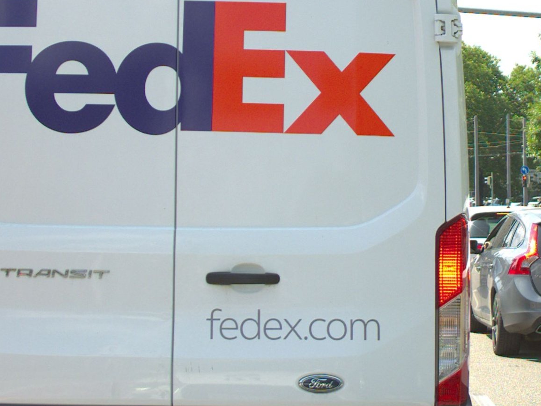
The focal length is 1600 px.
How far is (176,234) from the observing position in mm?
5163

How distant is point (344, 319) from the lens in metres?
5.13

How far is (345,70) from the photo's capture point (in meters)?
5.21

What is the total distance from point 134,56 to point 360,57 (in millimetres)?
735

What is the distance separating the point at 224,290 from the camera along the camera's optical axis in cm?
511

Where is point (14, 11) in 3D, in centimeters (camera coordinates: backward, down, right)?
(-528, -62, -84)

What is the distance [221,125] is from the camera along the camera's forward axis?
17.1 feet

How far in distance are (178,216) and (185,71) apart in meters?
0.47

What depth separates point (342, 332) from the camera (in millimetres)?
5158

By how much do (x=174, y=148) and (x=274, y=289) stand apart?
1.83 feet

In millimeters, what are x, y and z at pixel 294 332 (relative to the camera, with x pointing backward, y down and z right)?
(-5156, 413, 78)

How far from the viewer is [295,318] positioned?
5117 millimetres

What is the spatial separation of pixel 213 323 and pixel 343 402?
49 cm

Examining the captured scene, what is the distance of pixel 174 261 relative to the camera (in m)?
5.18

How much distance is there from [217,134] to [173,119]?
0.54 ft

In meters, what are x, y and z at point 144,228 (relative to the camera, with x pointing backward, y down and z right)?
(-5.16, 0.08, -0.41)

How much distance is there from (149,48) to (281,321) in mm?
984

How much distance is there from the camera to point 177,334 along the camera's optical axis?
516 cm
